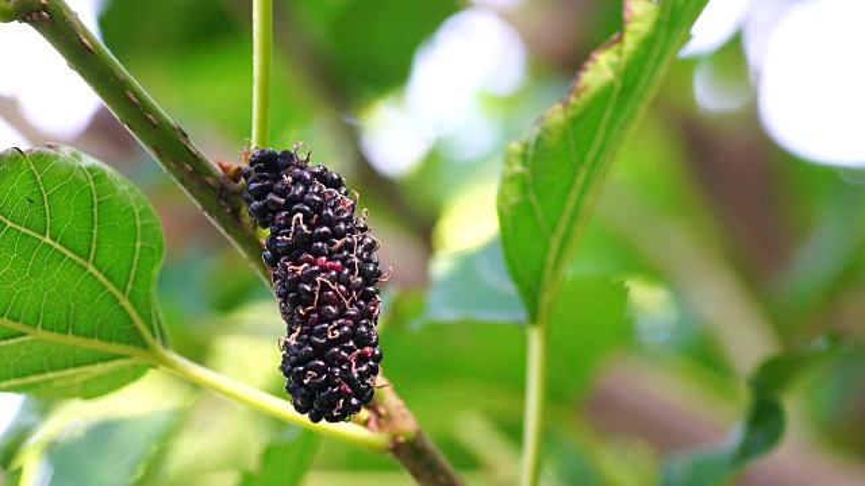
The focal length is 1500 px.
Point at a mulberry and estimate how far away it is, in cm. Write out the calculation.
Location: (319, 281)
Opposite edges: (289, 151), (346, 416)
Span in pixels = √((346 - 289)² + (416 - 151)²) = 271 px
Actual span ≈ 2.8 cm
Distance from the camera = focal length × actual span / span in pixels = 1500 × 2.8 / 271 = 15.5 cm
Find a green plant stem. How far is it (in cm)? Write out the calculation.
Location: (269, 401)
Opposite edges: (156, 358), (385, 450)
Span in pixels = √((385 - 156)² + (450 - 358)²) = 247 px
Actual span ≈ 2.8 cm
Distance from the camera = focal length × actual span / span in pixels = 1500 × 2.8 / 247 = 17.0 cm
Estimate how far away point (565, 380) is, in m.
0.253
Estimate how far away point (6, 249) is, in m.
0.163
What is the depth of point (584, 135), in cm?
18.2
